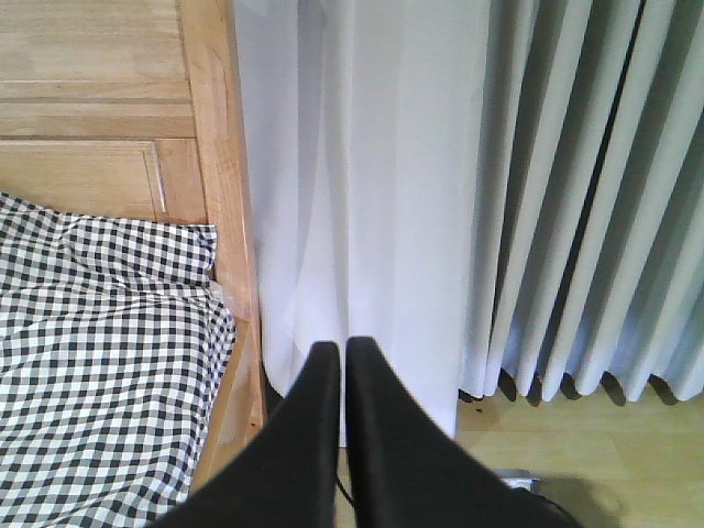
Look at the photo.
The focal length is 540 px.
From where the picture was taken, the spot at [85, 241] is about 33 in away.
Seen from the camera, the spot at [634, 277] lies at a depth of 47 in.
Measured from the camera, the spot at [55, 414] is 25 in away.
